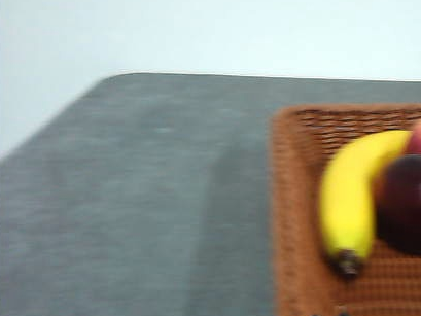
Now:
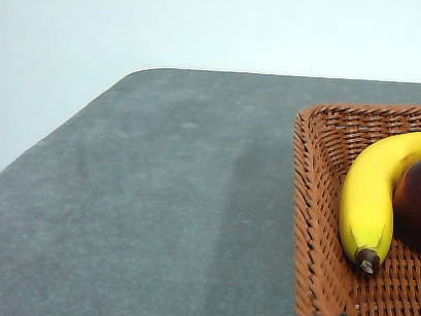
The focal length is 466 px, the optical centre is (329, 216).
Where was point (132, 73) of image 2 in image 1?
[106, 79]
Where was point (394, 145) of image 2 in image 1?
[371, 144]
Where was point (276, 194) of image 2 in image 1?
[256, 196]
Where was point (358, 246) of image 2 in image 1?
[339, 247]
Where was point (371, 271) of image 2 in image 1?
[351, 271]
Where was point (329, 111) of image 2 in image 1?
[304, 112]
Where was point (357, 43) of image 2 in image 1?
[333, 43]
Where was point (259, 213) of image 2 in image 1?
[240, 217]
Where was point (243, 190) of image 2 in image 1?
[222, 194]
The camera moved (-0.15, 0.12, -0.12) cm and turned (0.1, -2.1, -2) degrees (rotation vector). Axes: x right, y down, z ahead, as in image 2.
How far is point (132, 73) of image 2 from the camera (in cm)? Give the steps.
In image 1: (106, 79)
Lens distortion: small
With the camera's turn undone = (106, 79) rotated by (-0.1, 2.1, 2) degrees = (132, 75)
Disparity in y = 75 - 73 = 2 px, too small to triangulate
Estimated depth ≈ 67.9 cm
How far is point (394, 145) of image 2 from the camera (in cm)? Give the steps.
In image 1: (371, 144)
Lens distortion: small
With the camera's turn undone = (371, 144) rotated by (-0.1, 2.1, 2) degrees = (391, 146)
Disparity in x = 391 - 394 = -3 px, too small to triangulate
Estimated depth ≈ 38.3 cm
